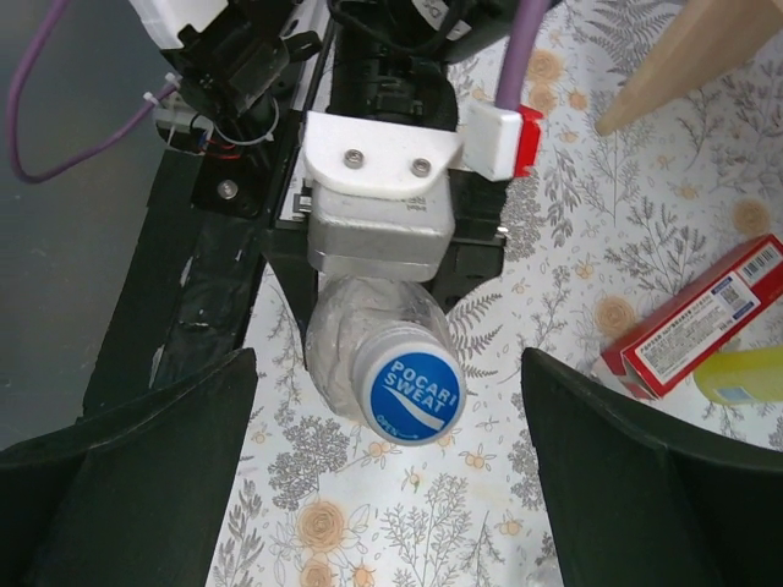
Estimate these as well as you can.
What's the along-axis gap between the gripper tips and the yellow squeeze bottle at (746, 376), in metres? 0.117 m
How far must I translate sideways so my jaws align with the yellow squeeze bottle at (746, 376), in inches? right: 11.2 in
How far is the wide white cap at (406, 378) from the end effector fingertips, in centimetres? 2.2 cm
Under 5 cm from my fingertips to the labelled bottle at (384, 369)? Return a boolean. true
